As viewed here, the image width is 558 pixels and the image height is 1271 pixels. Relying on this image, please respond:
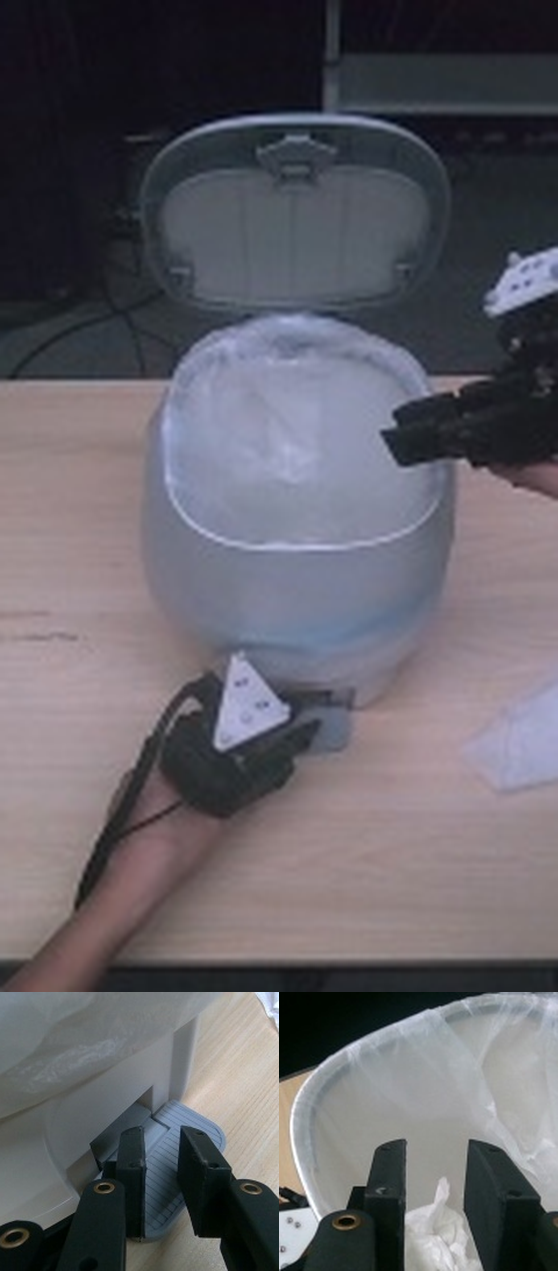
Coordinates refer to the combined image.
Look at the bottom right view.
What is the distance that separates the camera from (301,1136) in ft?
0.605

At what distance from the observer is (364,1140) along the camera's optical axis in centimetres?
25.0

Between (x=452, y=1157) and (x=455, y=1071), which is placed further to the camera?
(x=452, y=1157)

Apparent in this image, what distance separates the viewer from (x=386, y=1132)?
0.261 metres

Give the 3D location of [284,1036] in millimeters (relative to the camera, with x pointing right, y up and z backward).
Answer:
(-490, 346, -1230)

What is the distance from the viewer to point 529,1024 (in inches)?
9.86

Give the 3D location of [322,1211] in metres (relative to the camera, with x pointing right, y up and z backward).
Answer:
(-0.044, -0.037, -0.153)

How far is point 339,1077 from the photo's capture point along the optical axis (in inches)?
8.76

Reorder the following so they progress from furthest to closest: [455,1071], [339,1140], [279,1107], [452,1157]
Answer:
[279,1107]
[452,1157]
[455,1071]
[339,1140]

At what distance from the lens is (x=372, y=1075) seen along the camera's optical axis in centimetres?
23.5

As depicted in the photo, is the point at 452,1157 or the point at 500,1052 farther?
the point at 452,1157

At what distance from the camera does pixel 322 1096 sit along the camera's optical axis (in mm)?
213

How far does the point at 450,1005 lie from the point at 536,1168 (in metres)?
0.153

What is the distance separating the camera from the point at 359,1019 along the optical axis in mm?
1321

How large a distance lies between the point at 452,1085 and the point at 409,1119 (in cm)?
4.2

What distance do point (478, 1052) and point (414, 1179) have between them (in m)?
0.112

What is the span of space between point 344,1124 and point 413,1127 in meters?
0.060
